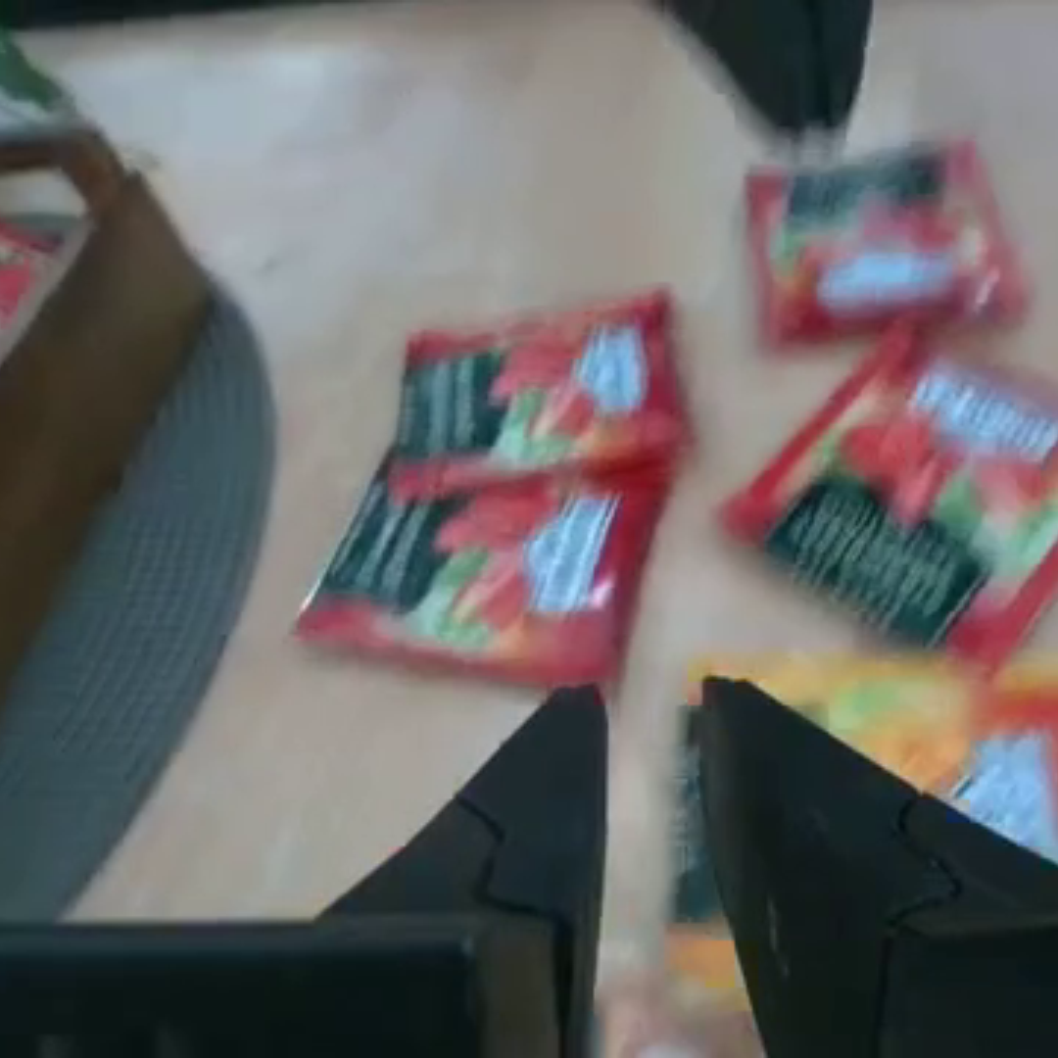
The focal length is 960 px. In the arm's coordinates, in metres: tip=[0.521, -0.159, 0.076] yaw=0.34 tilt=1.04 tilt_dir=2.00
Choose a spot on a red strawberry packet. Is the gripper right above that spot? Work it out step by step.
Red strawberry packet: pixel (936, 498)
Going straight down, the gripper lands at: (675, 916)
Offset right in the picture ≈ 0.063 m
Offset up in the picture ≈ 0.081 m
Picture right, in the arm's axes = (cos(yaw), sin(yaw)) = (cos(0.34), sin(0.34)) = (0.943, 0.333)
Picture up, in the arm's axes = (-sin(yaw), cos(yaw)) = (-0.333, 0.943)
Move = offset right × picture right + offset up × picture up = 0.063 × (0.943, 0.333) + 0.081 × (-0.333, 0.943) = (0.032, 0.097) m
Target = tip + move = (0.521, -0.159) + (0.032, 0.097) = (0.553, -0.062) m
Distance to move = √(0.032² + 0.097²) = 0.102 m
Lined up (within 0.02 m)? 0.102 ≥ 0.02, so no
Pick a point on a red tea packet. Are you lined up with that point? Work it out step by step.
Red tea packet: pixel (883, 248)
Going straight down, the gripper lands at: (675, 916)
Offset right in the picture ≈ 0.069 m
Offset up in the picture ≈ 0.164 m
Picture right, in the arm's axes = (cos(yaw), sin(yaw)) = (cos(0.34), sin(0.34)) = (0.943, 0.333)
Picture up, in the arm's axes = (-sin(yaw), cos(yaw)) = (-0.333, 0.943)
Move = offset right × picture right + offset up × picture up = 0.069 × (0.943, 0.333) + 0.164 × (-0.333, 0.943) = (0.010, 0.178) m
Target = tip + move = (0.521, -0.159) + (0.010, 0.178) = (0.531, 0.019) m
Distance to move = √(0.010² + 0.178²) = 0.178 m
Lined up (within 0.02 m)? 0.178 ≥ 0.02, so no
